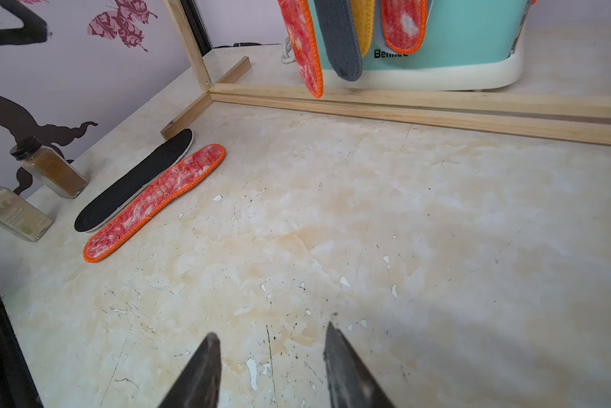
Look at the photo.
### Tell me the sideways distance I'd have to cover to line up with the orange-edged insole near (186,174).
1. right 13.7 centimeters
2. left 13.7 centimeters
2

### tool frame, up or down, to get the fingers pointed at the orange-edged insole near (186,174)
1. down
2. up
1

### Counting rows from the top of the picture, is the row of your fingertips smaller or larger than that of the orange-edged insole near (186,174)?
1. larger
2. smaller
1

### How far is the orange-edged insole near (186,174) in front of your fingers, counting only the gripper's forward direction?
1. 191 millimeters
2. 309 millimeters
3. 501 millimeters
2

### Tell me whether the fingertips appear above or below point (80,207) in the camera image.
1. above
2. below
2

